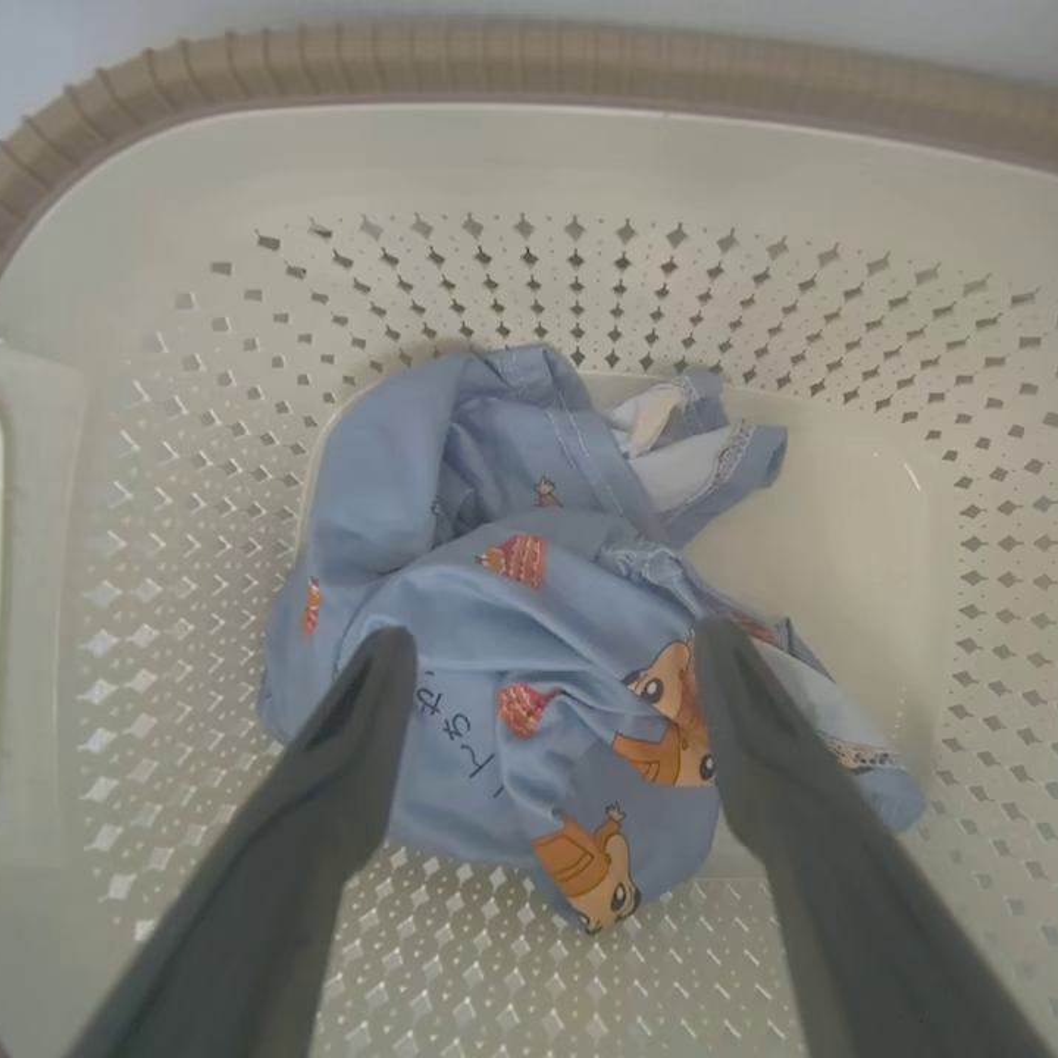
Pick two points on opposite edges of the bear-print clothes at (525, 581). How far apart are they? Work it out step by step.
True span: about 19.1 cm
Edge pixels: (442, 356), (645, 902)
Apparent span = sqrt((645 - 442)^2 + (902 - 356)^2) = 583 px
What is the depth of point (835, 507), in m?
0.268
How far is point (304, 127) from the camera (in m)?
0.140
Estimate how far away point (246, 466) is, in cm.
23.2
